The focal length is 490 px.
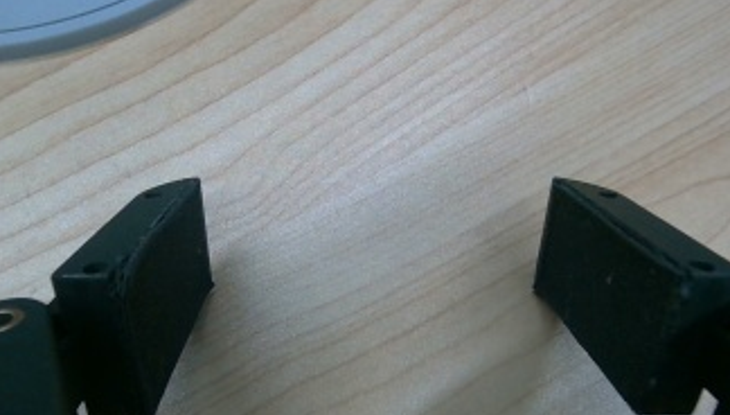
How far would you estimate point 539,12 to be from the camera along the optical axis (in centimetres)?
14.2

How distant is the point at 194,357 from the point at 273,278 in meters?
0.022

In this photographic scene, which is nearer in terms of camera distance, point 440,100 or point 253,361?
point 253,361

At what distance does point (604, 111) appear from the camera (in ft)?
0.416

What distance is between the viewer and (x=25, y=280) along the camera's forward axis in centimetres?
9.8

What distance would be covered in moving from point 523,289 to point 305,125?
0.063 metres

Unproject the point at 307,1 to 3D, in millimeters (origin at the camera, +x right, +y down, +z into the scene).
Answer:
(-16, -58, 139)

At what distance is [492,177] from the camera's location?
11.6 cm

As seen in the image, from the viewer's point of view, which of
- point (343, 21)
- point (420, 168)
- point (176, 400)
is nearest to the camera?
point (176, 400)

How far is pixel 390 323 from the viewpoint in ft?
0.322

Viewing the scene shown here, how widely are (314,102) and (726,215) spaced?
100mm

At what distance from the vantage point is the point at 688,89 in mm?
132

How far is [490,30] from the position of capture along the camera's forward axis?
0.138m

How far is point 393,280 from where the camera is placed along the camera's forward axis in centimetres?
10.3

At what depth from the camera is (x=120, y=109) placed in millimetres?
119

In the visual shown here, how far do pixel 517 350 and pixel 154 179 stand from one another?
8.7cm

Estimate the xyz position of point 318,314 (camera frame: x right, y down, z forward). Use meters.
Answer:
(-0.009, 0.022, 0.098)

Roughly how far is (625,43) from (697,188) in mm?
46

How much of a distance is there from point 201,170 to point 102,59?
4.5 centimetres

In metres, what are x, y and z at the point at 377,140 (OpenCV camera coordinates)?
(0.003, -0.016, 0.119)

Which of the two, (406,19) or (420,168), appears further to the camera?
(406,19)

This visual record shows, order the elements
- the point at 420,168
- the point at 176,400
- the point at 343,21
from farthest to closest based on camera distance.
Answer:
the point at 343,21
the point at 420,168
the point at 176,400
